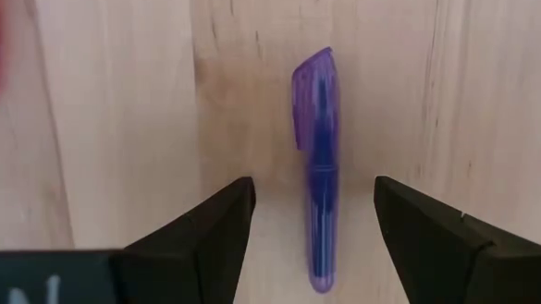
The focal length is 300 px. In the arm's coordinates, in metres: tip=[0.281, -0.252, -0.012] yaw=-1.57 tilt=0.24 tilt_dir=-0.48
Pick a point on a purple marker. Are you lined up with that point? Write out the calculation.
Purple marker: at (319, 171)
Spot straight below the gripper: (315, 192)
Gap right in the picture ~ -0.001 m
Gap up in the picture ~ 0.011 m
Picture right, in the arm's axes = (cos(yaw), sin(yaw)) = (cos(-1.57), sin(-1.57)) = (0.001, -1.000)
Picture up, in the arm's axes = (-sin(yaw), cos(yaw)) = (1.000, 0.001)
Move = gap right * picture right + gap up * picture up = -0.001 * (0.001, -1.000) + 0.011 * (1.000, 0.001) = (0.011, 0.001) m
New position = tip + move = (0.281, -0.252) + (0.011, 0.001) = (0.292, -0.251) m
Distance to move = sqrt(0.011**2 + 0.001**2) = 0.011 m
Lined up (within 0.02 m)? 0.011 < 0.02, so yes
